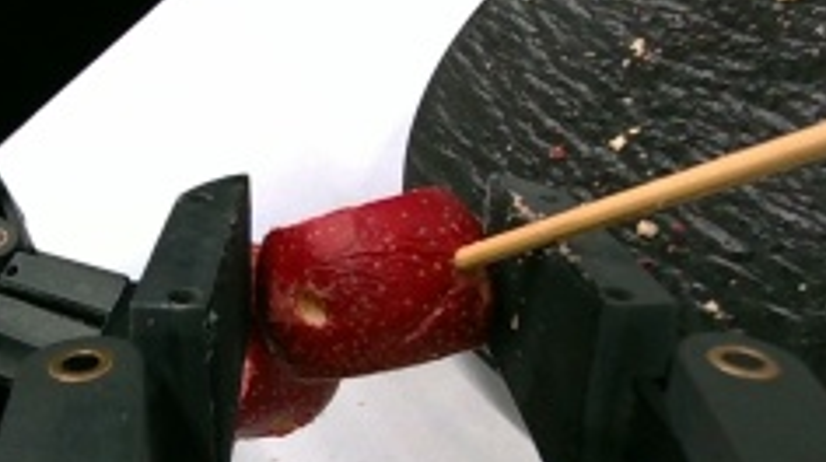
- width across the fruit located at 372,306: 2.4 centimeters
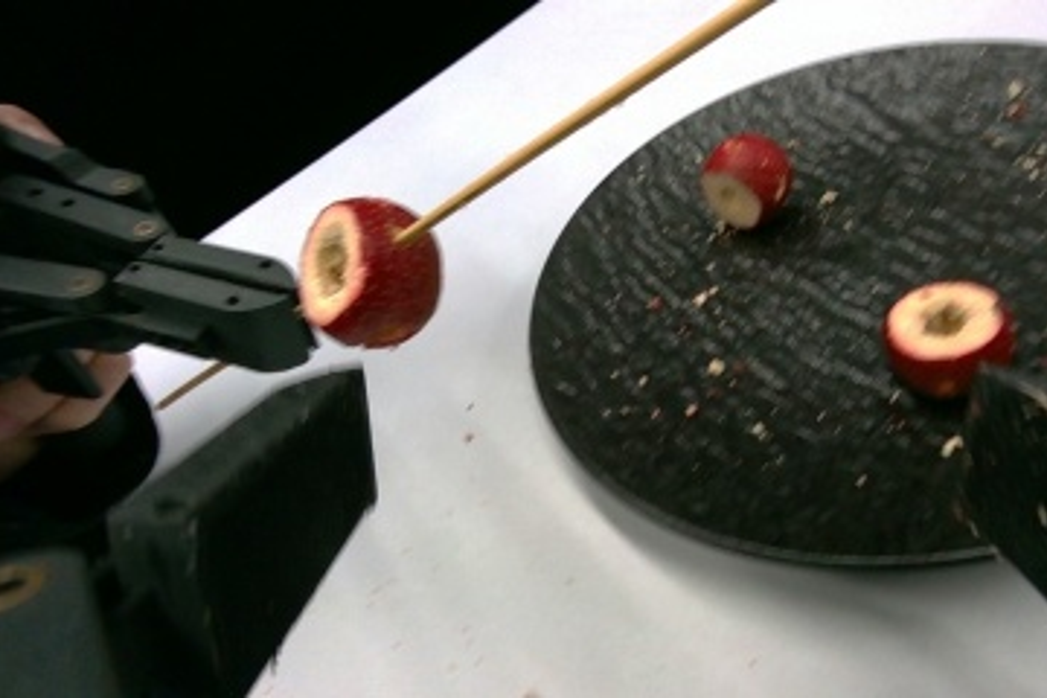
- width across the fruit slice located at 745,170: 3.1 centimeters
